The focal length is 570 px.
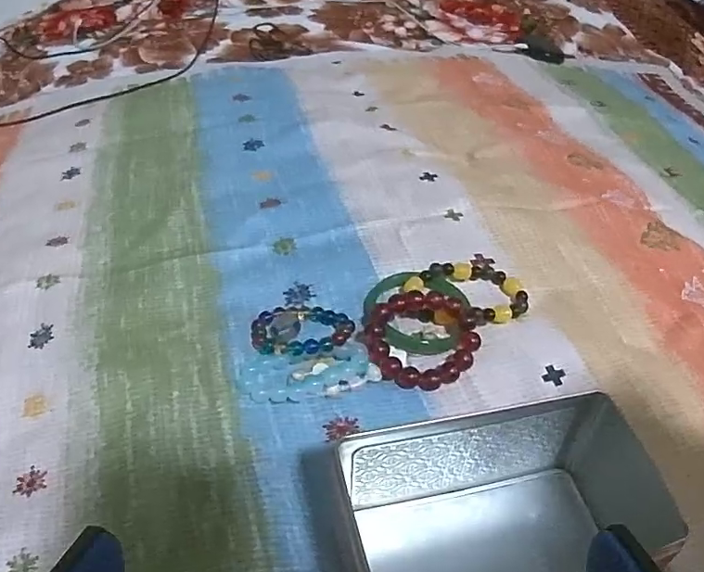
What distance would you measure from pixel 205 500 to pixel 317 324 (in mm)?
146

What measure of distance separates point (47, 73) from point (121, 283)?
21.27 inches

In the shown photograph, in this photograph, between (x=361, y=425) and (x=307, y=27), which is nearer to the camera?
(x=361, y=425)

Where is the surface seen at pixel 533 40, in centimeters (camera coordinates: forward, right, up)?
(87.3, 30.2, 42.6)

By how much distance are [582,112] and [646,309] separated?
1.264 feet

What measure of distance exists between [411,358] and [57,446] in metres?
0.226

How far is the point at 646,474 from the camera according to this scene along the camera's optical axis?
0.747 ft

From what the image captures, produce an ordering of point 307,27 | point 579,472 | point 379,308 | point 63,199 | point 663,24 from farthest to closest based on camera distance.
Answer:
point 663,24
point 307,27
point 63,199
point 379,308
point 579,472

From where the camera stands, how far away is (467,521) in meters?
0.270

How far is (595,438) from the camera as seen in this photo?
0.266m

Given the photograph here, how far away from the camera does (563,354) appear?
1.198ft

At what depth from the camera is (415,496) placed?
279mm

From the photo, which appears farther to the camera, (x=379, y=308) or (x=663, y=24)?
(x=663, y=24)

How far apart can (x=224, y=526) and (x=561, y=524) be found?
6.95 inches

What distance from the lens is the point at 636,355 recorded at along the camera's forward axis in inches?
14.53

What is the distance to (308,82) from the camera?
27.52 inches

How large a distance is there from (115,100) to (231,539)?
0.595 metres

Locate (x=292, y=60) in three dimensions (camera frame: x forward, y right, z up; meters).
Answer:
(0.759, -0.082, 0.320)

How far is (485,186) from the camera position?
0.515 m

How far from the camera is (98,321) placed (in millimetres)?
372

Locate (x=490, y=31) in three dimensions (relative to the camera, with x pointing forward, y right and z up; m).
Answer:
(0.881, 0.228, 0.437)

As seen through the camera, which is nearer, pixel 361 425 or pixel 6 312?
pixel 361 425

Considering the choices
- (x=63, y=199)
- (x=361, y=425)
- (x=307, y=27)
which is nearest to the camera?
(x=361, y=425)
